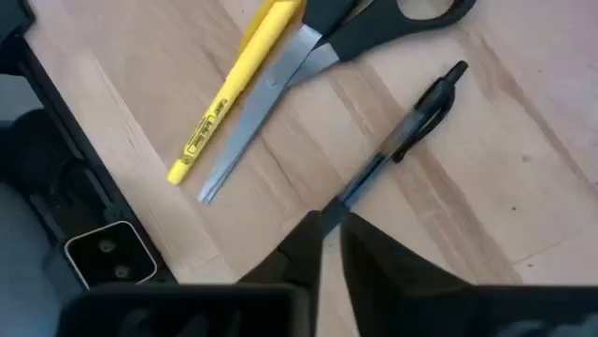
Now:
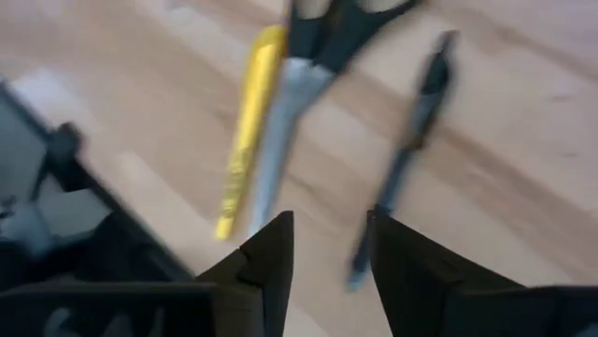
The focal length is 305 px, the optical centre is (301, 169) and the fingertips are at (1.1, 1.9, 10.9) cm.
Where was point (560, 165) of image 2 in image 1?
[503, 214]
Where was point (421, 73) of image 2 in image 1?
[421, 91]
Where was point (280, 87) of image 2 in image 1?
[285, 50]
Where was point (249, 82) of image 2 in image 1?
[256, 31]
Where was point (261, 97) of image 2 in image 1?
[261, 53]
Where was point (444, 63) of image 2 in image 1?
[450, 90]
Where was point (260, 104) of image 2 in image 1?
[258, 57]
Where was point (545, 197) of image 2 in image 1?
[481, 238]
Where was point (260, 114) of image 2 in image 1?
[254, 69]
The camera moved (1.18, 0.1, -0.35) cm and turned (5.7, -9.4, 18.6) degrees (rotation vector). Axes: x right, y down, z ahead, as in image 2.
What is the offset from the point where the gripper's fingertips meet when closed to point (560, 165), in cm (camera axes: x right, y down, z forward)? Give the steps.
In image 1: (503, 214)
Lens distortion: small
Without the rotation = (503, 214) rotated by (-5.7, 9.4, -18.6) degrees = (596, 167)
Parallax in x = 596 - 560 = 36 px
Pixels from centre = 596 - 301 = 295 px
Depth = (focal length · move right - pixels from centre · move ahead) / parallax = (305 · 1.18 - 295 · (-0.35)) / 36 = (359.9 - (-103.25)) / 36 = 463.15 / 36 = 12.9 cm
Right of the camera = (x - centre x) · depth / focal length = (560 - 301) · 12.9 / 305 = 11.0 cm
Down from the camera = (y - centre y) · depth / focal length = (165 - 169) · 12.9 / 305 = -0.2 cm
Offset = (right, down, depth) - fingertips = (11.0, -0.2, 12.9) - (1.1, 1.9, 10.9) = (9.9, -2.1, 2.0) cm
If I closed now, would that point be between the fingertips? no
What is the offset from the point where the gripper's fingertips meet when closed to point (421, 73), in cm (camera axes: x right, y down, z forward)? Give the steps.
In image 1: (421, 91)
Lens distortion: small
Without the rotation = (421, 91) rotated by (-5.7, 9.4, -18.6) degrees = (449, 74)
Parallax in x = 449 - 421 = 28 px
Pixels from centre = 449 - 301 = 148 px
Depth = (focal length · move right - pixels from centre · move ahead) / parallax = (305 · 1.18 - 148 · (-0.35)) / 28 = (359.9 - (-51.8)) / 28 = 411.7 / 28 = 14.7 cm
Right of the camera = (x - centre x) · depth / focal length = (421 - 301) · 14.7 / 305 = 5.8 cm
Down from the camera = (y - centre y) · depth / focal length = (73 - 169) · 14.7 / 305 = -4.6 cm
Offset = (right, down, depth) - fingertips = (5.8, -4.6, 14.7) - (1.1, 1.9, 10.9) = (4.7, -6.5, 3.8) cm
If I closed now, would that point be between the fingertips? no
